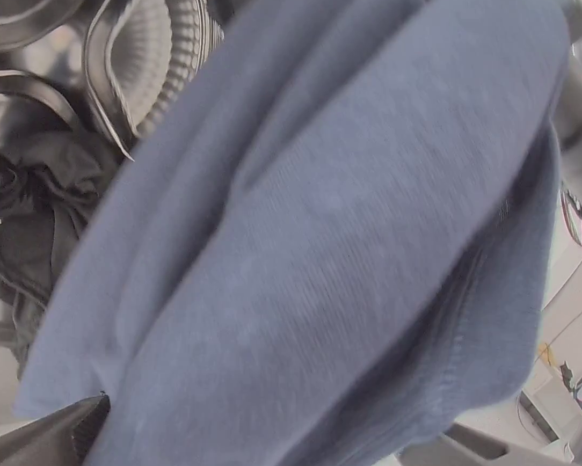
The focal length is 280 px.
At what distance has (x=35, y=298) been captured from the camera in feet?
0.451

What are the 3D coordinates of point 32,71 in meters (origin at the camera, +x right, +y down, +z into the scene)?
(-0.330, -0.232, 0.242)

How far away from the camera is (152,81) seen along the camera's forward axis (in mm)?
408

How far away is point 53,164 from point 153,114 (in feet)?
0.848

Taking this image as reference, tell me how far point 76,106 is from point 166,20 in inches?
7.90

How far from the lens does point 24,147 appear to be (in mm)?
212

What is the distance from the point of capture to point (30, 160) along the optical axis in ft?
0.698

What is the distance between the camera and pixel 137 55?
35.6 centimetres

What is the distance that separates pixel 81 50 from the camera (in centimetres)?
27.4

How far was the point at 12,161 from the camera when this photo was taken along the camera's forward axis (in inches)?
8.38

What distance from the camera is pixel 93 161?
0.829ft

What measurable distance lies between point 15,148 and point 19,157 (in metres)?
0.013

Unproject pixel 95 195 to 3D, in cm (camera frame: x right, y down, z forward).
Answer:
(-20.5, -4.4, 24.9)

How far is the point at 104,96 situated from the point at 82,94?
0.116 feet

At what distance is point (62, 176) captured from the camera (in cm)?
22.8

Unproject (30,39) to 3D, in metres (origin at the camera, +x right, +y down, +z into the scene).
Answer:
(-0.309, -0.261, 0.213)

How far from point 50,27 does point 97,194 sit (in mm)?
245
